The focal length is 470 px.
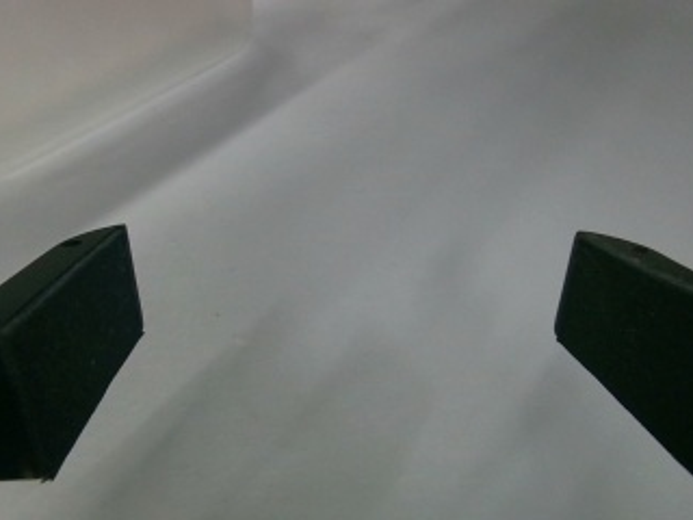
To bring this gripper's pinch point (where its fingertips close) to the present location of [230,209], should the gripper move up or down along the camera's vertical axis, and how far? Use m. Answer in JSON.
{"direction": "up", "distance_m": 0.019}

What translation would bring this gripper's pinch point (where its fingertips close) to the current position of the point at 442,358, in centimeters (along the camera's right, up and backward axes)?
(2.4, -2.5, -2.0)

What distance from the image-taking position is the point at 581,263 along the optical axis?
0.276 ft

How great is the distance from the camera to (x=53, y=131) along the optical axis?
157 mm

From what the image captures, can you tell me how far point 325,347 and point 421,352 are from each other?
0.027m

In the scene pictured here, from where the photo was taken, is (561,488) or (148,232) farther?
(148,232)

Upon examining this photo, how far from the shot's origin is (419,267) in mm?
147

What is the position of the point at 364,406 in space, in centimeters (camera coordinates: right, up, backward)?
(0.5, -3.8, -12.4)

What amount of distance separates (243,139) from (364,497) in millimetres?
123

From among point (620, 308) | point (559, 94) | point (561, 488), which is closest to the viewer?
point (620, 308)

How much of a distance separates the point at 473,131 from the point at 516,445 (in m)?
0.112

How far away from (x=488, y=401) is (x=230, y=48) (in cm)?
16.4

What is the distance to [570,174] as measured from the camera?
172 millimetres

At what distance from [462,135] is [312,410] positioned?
0.376 feet

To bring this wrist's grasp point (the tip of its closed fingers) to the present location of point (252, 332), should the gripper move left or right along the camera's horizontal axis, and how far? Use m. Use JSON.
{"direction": "left", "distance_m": 0.029}

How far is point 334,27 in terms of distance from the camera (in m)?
0.207

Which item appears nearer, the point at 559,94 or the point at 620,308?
the point at 620,308

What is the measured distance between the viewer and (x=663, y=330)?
0.073 m

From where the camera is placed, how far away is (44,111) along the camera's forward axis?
5.85 inches

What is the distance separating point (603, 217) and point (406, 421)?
0.322ft

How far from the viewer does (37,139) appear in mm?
154

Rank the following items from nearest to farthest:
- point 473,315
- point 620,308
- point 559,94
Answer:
point 620,308
point 473,315
point 559,94

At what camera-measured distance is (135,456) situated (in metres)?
0.113

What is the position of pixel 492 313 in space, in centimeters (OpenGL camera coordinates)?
(4.3, -1.6, -14.1)

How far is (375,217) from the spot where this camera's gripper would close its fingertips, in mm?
47

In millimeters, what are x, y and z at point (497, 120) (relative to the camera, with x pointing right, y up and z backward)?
(57, 54, -184)

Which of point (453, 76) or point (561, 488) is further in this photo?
point (453, 76)
